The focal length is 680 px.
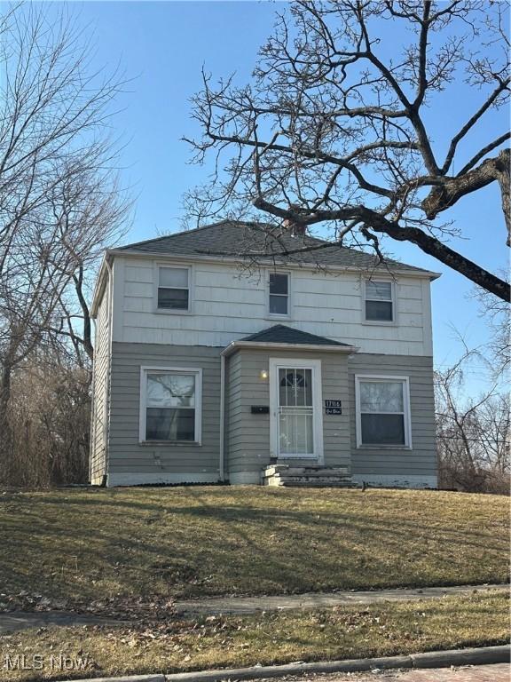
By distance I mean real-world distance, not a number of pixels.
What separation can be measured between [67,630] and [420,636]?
3.32 m

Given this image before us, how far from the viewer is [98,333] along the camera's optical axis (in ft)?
70.2

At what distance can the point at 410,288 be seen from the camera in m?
18.4

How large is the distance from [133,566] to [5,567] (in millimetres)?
1569

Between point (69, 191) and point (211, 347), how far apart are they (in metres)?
6.03

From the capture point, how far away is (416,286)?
724 inches

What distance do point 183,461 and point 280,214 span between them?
8803mm

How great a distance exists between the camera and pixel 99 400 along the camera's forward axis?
62.1ft

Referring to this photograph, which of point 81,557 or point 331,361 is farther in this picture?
point 331,361

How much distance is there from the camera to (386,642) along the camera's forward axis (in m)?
6.16

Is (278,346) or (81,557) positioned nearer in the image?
(81,557)

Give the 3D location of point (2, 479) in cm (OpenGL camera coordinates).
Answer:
(-528, -289, -1422)

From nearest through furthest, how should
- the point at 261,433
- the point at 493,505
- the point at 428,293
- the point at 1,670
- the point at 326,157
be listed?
the point at 1,670
the point at 326,157
the point at 493,505
the point at 261,433
the point at 428,293

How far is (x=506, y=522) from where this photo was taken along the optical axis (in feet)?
37.3

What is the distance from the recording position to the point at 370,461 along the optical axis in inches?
667

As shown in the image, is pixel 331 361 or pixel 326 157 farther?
pixel 331 361

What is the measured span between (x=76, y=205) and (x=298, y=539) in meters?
7.32

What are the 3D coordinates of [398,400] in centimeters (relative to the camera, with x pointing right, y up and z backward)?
(369, -154, -1759)

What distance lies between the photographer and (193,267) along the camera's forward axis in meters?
17.0

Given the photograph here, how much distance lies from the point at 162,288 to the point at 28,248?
4.92m

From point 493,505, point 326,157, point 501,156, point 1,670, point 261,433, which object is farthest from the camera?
point 261,433

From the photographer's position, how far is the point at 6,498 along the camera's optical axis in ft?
38.9

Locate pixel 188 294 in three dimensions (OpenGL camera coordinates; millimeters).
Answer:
(-1661, 1155, -16922)
